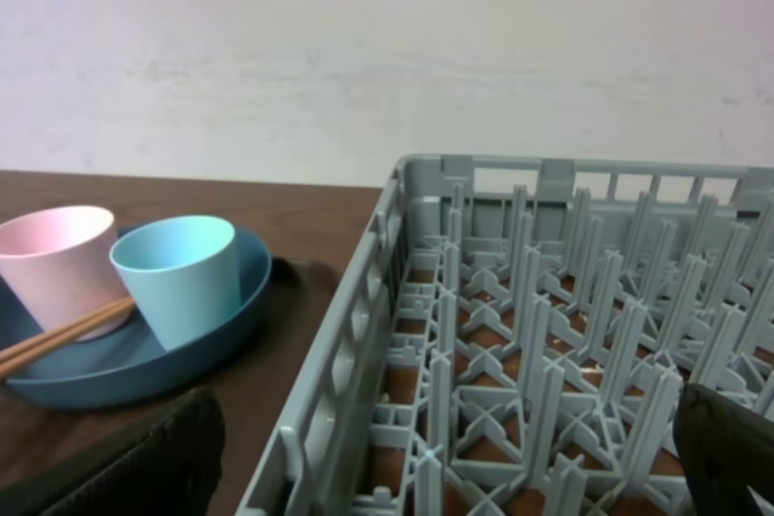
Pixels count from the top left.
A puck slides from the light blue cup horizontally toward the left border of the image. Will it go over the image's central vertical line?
no
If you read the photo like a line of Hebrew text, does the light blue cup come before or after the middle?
after
